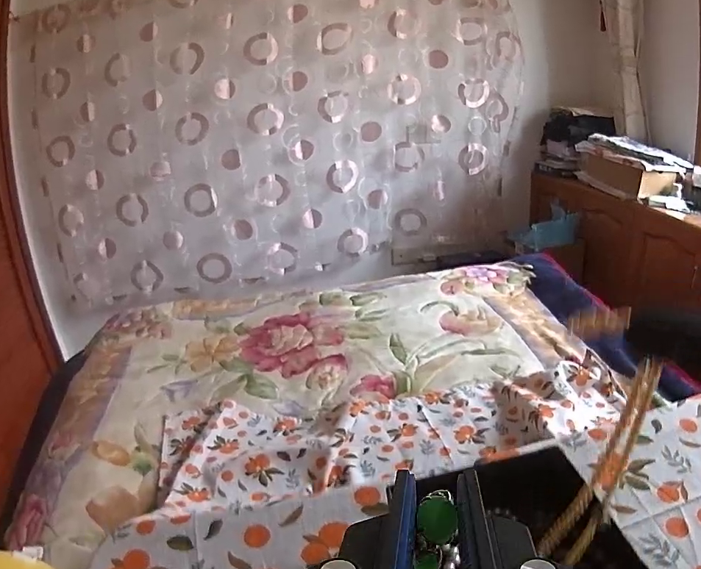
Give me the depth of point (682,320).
5.1 inches
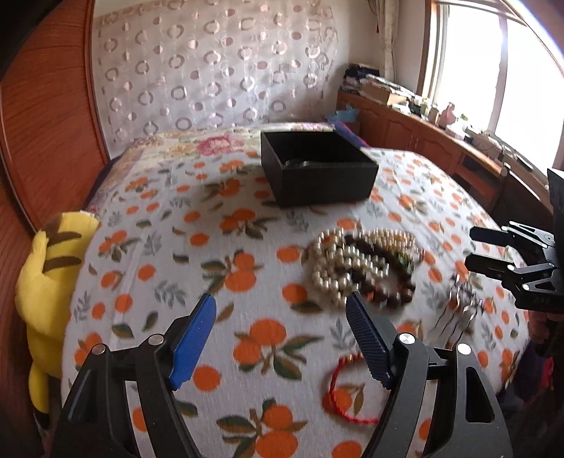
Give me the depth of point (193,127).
69.3 inches
